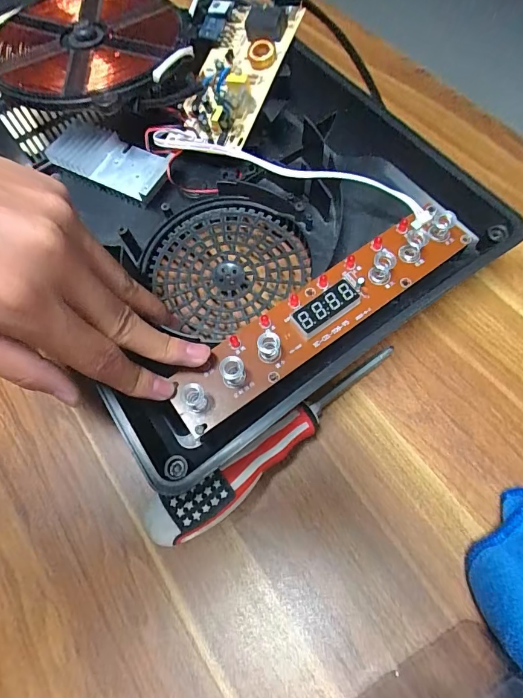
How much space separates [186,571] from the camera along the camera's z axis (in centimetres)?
23.3

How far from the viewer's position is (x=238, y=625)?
223 mm

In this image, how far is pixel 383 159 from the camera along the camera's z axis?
0.989 feet

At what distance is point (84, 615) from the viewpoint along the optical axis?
0.23 meters

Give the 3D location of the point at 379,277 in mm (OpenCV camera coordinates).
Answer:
(72, -44, 243)

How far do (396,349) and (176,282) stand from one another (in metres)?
0.17

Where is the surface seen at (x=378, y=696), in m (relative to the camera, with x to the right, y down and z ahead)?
(0.062, 0.182, 0.208)

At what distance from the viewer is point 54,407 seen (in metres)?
0.28

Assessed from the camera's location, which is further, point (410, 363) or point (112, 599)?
point (410, 363)

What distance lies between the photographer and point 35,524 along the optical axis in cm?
24.9

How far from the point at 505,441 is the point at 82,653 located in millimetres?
280

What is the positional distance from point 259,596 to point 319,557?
0.134 ft

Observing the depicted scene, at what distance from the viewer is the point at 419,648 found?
0.21 meters

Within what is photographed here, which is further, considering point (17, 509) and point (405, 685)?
point (17, 509)

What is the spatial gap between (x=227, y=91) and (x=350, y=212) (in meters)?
0.13

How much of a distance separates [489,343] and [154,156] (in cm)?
29.1

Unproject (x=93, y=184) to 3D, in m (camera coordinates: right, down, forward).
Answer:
(-0.135, -0.132, 0.319)

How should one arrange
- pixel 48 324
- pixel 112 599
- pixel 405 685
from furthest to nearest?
1. pixel 112 599
2. pixel 405 685
3. pixel 48 324

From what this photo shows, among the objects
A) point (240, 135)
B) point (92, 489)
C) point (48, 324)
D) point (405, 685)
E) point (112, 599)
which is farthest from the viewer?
point (240, 135)

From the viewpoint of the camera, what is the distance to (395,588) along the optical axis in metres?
0.23

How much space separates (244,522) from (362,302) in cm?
15.1

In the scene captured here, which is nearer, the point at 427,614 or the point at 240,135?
the point at 427,614

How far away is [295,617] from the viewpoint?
0.22 meters
